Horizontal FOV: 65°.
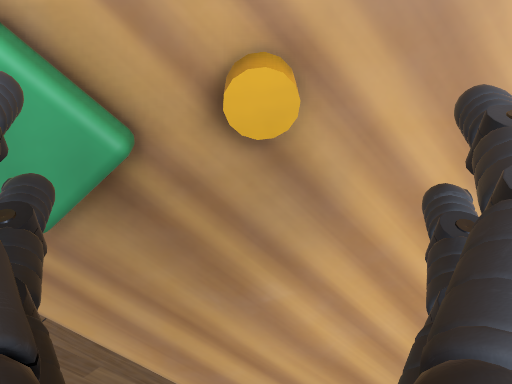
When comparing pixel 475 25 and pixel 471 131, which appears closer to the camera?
pixel 471 131

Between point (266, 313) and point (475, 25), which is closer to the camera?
point (475, 25)

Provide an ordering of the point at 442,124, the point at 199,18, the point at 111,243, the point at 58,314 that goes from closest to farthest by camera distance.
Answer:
the point at 199,18, the point at 442,124, the point at 111,243, the point at 58,314

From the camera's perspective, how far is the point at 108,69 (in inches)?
7.82

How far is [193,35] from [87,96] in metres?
0.061

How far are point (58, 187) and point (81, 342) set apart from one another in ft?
5.457

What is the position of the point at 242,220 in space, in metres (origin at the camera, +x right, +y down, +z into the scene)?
(-0.009, 0.018, 0.255)

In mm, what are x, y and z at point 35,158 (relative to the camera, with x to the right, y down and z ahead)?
(-111, -17, 203)

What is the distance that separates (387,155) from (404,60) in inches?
2.11

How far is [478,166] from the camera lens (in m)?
0.095

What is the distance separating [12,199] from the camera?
0.128 m

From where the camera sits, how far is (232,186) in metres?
0.240

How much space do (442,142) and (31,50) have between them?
21.3cm

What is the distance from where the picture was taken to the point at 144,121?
0.215m

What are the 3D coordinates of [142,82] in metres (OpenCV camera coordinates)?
(-0.057, -0.055, 0.203)

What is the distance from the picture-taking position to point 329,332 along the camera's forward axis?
12.76 inches

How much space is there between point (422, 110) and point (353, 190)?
0.194ft

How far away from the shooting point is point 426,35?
0.190 m

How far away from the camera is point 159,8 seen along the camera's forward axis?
183 mm

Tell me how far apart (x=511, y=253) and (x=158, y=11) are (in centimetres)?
17.4

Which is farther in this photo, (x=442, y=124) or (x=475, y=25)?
(x=442, y=124)

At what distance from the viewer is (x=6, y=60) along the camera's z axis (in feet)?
0.574

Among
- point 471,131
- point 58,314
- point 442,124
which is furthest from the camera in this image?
point 58,314
